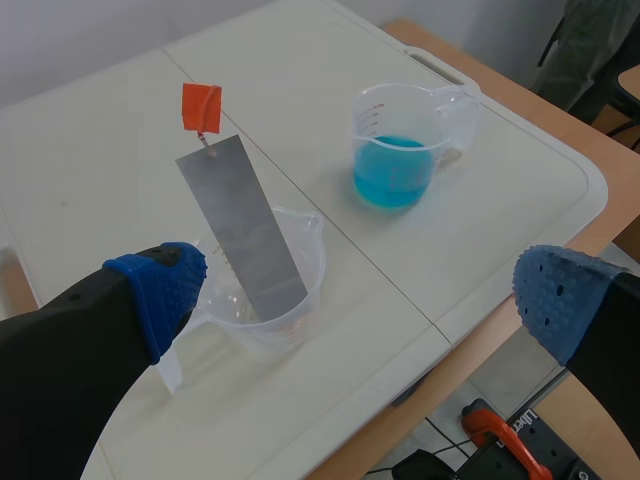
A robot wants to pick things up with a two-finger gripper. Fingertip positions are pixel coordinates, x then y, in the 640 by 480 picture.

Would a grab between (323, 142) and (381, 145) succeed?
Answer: Yes

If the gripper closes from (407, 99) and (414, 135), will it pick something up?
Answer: Yes

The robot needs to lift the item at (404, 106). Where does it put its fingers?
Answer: [[344, 148], [446, 156]]

